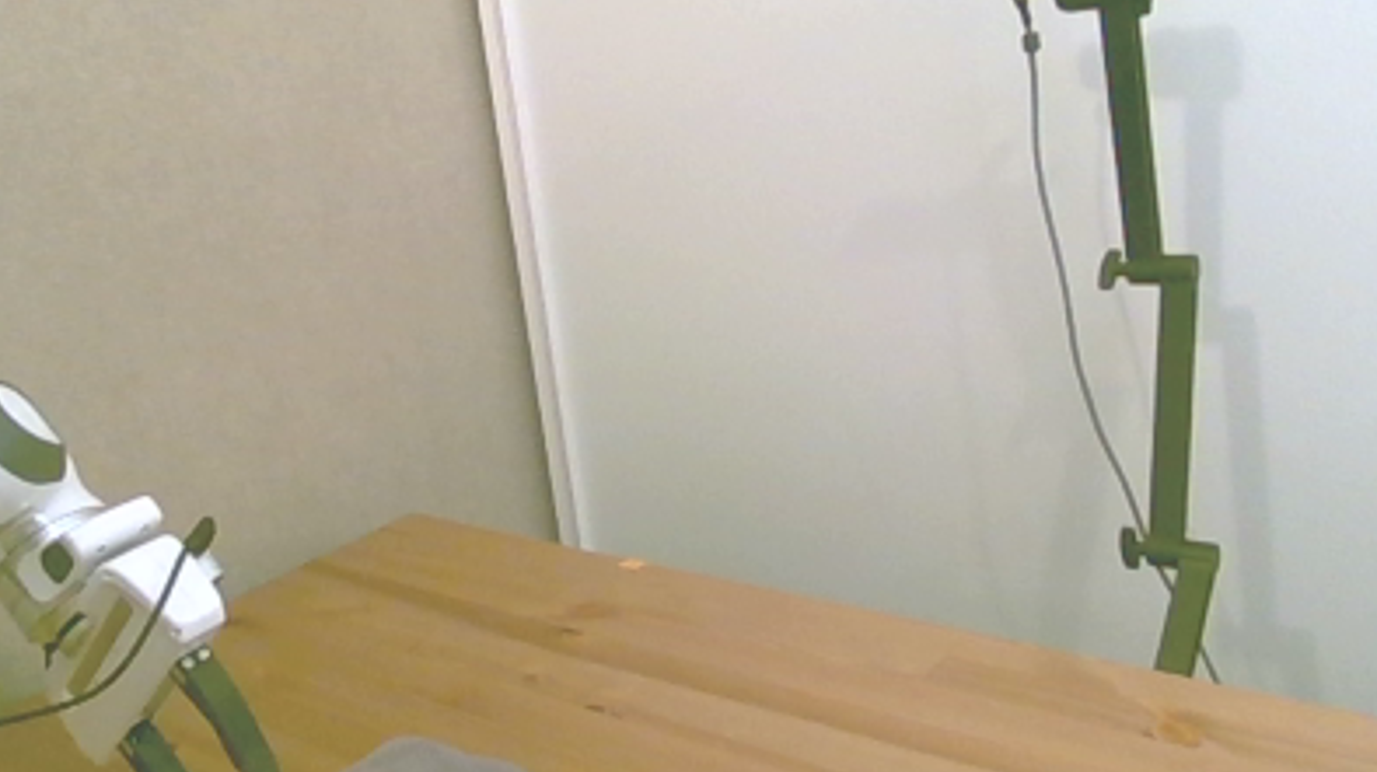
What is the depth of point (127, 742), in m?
0.92
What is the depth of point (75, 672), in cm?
91.8
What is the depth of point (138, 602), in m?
0.84
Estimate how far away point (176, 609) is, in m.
0.82
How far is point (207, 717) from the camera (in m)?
0.85
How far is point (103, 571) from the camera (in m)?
0.84
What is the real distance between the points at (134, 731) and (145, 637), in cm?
10.5
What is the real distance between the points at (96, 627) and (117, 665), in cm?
2.9
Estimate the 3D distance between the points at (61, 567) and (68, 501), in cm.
5.9
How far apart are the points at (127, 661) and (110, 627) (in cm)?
2.5
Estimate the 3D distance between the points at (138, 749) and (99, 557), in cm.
15.3
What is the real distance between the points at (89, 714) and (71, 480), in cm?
15.6
